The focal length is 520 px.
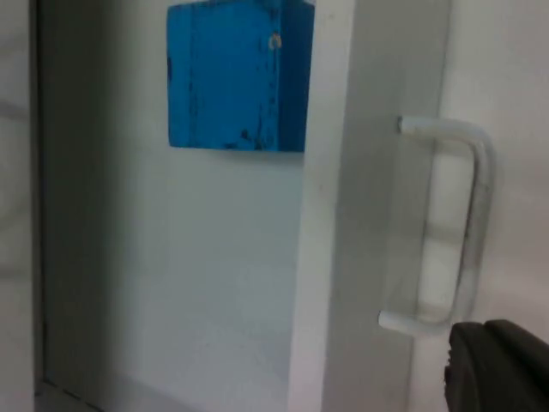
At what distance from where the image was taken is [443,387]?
20.4cm

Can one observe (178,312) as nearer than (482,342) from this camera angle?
No

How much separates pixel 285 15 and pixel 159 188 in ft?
0.415

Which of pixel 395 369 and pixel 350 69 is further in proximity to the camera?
pixel 395 369

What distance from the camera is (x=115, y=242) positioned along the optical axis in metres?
0.294

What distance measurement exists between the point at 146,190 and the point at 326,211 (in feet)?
0.501

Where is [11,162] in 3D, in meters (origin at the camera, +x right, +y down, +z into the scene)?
(-0.105, -0.021, 0.209)

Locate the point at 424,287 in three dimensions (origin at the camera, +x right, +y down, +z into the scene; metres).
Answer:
(0.057, 0.028, 0.206)

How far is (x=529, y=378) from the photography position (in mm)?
92

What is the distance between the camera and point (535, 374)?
9.5 cm

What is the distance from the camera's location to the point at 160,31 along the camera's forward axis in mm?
255

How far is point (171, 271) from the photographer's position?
0.904ft

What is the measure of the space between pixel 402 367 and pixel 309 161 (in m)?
0.101

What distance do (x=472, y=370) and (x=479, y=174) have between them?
10.7cm

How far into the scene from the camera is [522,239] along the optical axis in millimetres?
181

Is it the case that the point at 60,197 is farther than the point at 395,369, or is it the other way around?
the point at 60,197

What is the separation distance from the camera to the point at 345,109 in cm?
14.2

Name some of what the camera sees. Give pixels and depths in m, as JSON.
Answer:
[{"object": "handle", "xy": [478, 219], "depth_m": 0.191}]
